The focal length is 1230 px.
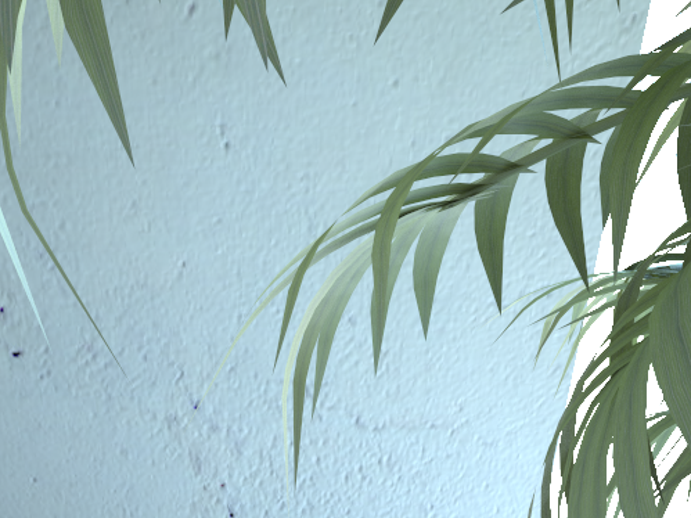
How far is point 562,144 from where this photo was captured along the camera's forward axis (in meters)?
0.41

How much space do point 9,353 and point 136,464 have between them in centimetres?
25

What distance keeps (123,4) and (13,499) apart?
2.50 feet

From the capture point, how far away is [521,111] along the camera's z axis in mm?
392

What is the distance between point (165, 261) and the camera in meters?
1.46

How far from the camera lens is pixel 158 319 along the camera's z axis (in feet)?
4.96

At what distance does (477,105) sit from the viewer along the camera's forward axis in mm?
1363

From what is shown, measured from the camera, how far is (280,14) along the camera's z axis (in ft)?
4.22

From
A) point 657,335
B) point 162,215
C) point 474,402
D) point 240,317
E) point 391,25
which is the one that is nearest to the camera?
point 657,335

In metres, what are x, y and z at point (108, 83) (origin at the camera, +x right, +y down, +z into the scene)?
(-0.05, -0.04, 0.25)

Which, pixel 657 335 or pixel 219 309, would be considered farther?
pixel 219 309

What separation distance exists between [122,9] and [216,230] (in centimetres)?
30

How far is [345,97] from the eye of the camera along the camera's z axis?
1347mm

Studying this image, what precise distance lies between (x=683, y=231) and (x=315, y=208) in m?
1.15

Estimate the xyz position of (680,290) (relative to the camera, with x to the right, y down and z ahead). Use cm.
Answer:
(6, 1, 23)

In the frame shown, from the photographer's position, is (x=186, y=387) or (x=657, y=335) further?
(x=186, y=387)

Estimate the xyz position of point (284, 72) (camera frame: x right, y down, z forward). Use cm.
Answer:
(-7, -20, 133)

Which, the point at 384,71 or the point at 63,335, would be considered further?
the point at 63,335

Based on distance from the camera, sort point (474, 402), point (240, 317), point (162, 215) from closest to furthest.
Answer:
point (162, 215)
point (240, 317)
point (474, 402)

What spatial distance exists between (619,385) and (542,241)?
1.26 metres

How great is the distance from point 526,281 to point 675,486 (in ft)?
3.42

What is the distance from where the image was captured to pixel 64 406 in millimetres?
1589

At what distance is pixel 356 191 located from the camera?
142cm
